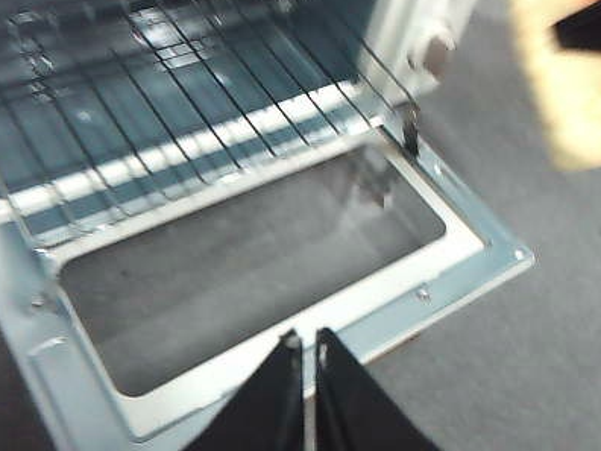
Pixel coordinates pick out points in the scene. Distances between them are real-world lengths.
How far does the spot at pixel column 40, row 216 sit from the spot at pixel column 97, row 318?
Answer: ~6.6 cm
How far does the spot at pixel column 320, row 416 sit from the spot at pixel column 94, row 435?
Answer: ~24.0 cm
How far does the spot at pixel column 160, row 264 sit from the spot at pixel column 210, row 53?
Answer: ~15.4 cm
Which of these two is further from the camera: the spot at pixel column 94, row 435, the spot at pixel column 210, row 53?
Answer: That's the spot at pixel column 210, row 53.
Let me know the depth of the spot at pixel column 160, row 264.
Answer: Roughly 42.5 cm.
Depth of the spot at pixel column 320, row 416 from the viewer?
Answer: It's 10.4 cm away.
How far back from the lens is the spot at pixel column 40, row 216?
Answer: Somewhere near 37.8 cm.
